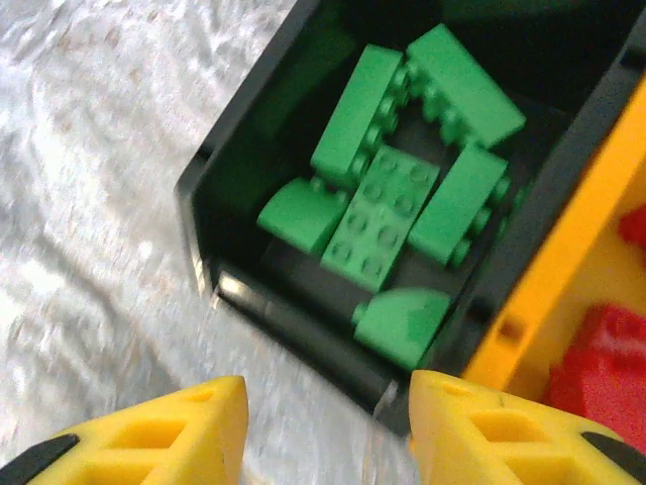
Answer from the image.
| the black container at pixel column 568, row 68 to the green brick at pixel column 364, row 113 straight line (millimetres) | 88 |
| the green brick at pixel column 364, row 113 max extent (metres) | 0.07 |
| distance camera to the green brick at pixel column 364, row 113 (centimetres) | 19 |
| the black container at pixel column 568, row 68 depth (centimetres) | 17 |
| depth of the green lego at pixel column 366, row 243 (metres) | 0.18 |
